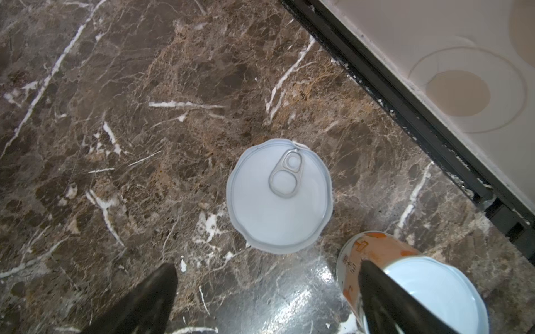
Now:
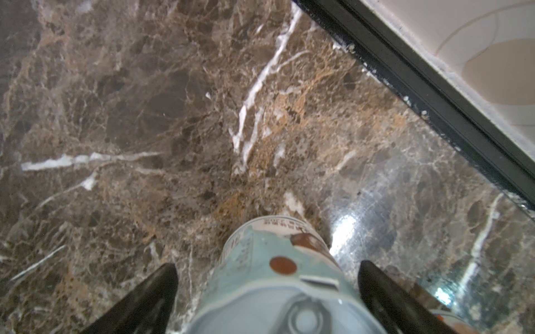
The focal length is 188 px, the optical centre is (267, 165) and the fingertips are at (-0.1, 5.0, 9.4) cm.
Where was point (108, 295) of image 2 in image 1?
[179, 184]
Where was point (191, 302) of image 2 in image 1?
[226, 197]
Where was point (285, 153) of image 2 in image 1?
[295, 117]
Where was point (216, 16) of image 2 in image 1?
[267, 38]
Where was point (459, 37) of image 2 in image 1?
[419, 66]
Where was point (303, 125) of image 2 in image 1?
[308, 102]
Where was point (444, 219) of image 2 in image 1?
[392, 172]
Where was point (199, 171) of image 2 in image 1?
[244, 120]
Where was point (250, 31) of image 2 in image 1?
[284, 47]
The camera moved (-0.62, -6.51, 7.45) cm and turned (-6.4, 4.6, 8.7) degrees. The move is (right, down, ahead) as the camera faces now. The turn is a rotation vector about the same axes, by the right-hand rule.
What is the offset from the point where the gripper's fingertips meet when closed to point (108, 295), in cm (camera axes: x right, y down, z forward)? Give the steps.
In image 1: (179, 184)
Lens distortion: small
With the camera's turn undone = (179, 184) rotated by (6.4, -4.6, -8.7) degrees = (163, 178)
Shift in y = 178 - 295 = -117 px
Pixels from centre = 178 - 165 = 13 px
Depth = (focal length * move down - pixels from centre * move ahead) / shift = (188 * (-6.51) - 13 * 7.45) / (-117) = (-1223.88 - 96.85) / (-117) = -1320.73 / (-117) = 11.3 cm
Right of the camera: about -9.6 cm
Down from the camera: about 7.4 cm
From the fingertips = (right, down, depth) - fingertips = (-9.6, 7.4, 11.3) - (-0.1, 5.0, 9.4) = (-9.5, 2.4, 1.9) cm
Would closing now pinch that exact spot? no
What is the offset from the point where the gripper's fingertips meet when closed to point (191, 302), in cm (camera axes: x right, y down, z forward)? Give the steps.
In image 1: (226, 197)
Lens distortion: small
With the camera's turn undone = (226, 197) rotated by (6.4, -4.6, -8.7) degrees = (214, 183)
Shift in y = 183 - 302 = -119 px
Pixels from centre = 183 - 165 = 18 px
Depth = (focal length * move down - pixels from centre * move ahead) / shift = (188 * (-6.51) - 18 * 7.45) / (-119) = (-1223.88 - 134.1) / (-119) = -1357.98 / (-119) = 11.4 cm
Right of the camera: about -4.6 cm
Down from the camera: about 7.9 cm
From the fingertips = (right, down, depth) - fingertips = (-4.6, 7.9, 11.4) - (-0.1, 5.0, 9.4) = (-4.5, 2.9, 2.0) cm
Would closing now pinch that exact spot? no
